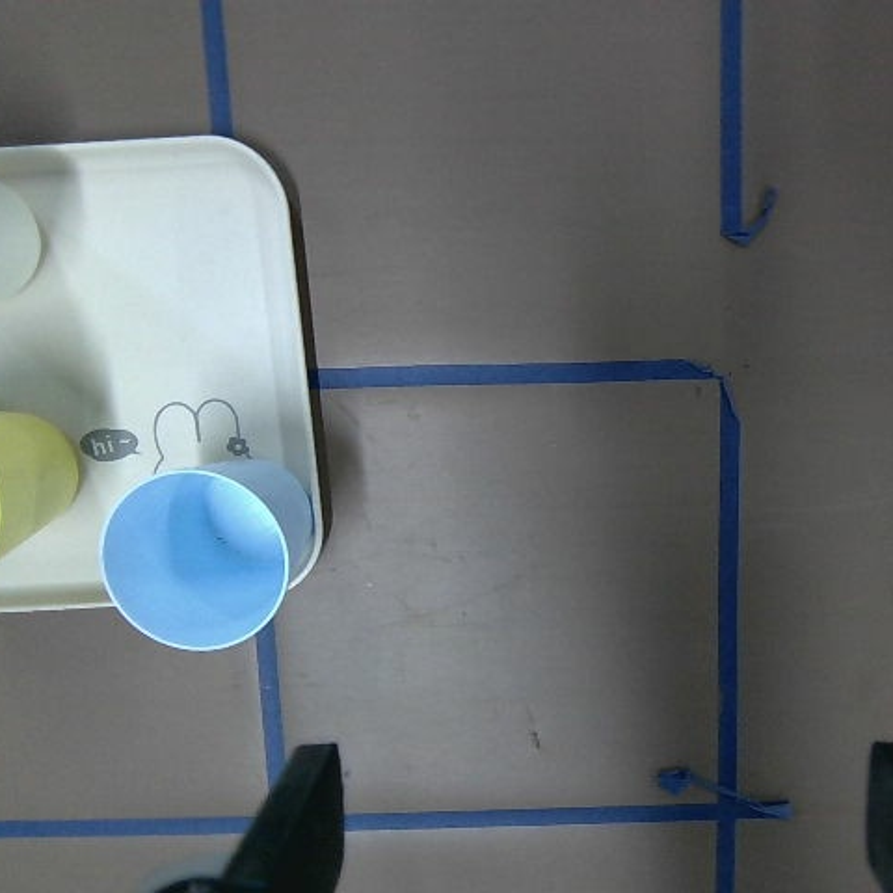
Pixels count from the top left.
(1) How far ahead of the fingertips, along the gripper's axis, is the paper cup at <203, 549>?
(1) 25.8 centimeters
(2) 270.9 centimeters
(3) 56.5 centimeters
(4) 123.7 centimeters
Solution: (1)
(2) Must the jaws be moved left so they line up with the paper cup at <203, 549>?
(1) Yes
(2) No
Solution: (1)
